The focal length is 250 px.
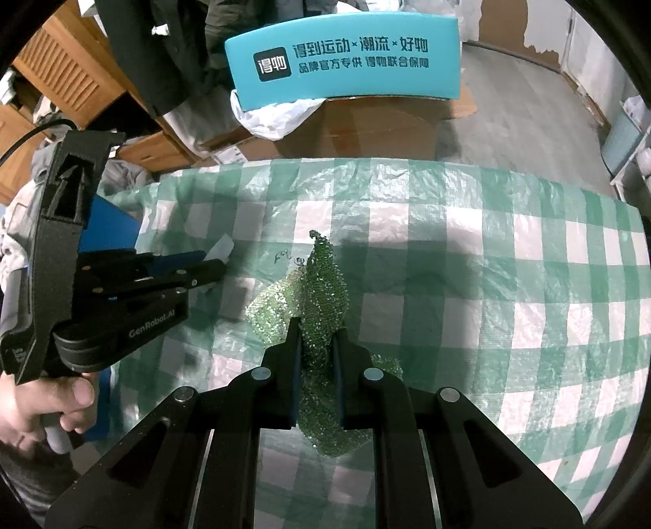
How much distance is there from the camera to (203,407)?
0.06m

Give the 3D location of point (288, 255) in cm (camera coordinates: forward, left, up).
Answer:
(19.9, 2.2, 0.6)

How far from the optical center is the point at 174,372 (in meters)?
0.19

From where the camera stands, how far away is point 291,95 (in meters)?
0.32

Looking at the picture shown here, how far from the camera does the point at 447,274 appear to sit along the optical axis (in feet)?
0.53

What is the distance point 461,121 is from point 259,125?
0.65 meters

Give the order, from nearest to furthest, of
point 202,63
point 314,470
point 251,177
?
point 314,470, point 251,177, point 202,63

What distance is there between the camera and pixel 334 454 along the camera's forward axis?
111 mm

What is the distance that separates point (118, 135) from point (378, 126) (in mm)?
1008

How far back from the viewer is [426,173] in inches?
6.72

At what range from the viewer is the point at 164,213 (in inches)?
9.21

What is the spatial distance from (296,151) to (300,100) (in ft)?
0.51

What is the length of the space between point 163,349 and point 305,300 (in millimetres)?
176

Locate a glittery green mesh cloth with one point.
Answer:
(322, 285)

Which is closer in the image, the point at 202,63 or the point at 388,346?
the point at 388,346

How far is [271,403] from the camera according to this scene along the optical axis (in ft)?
0.22

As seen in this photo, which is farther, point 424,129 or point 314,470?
point 424,129

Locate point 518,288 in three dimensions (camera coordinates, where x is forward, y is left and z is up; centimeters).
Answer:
(14.2, -15.3, -1.9)
